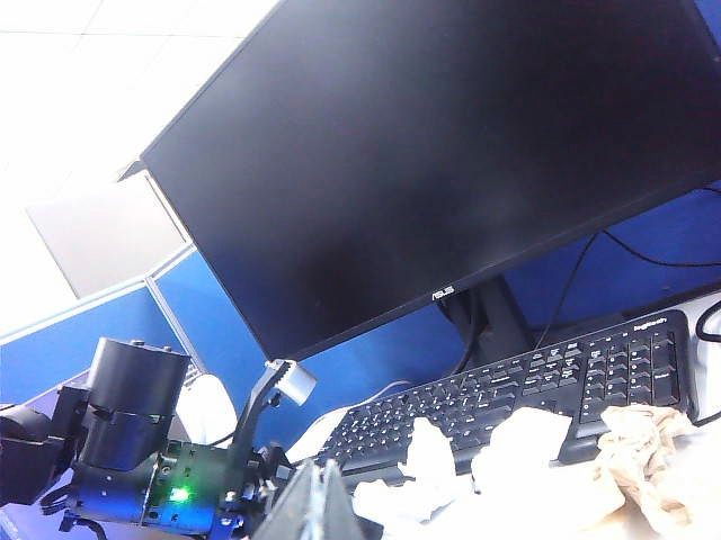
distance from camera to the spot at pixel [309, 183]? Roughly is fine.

59 cm.

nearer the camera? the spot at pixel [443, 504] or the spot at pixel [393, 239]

The spot at pixel [443, 504].

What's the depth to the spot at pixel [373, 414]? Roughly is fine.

64 cm.

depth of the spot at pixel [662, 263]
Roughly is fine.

55 cm.

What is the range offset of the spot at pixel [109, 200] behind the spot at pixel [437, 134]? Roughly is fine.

166 cm.

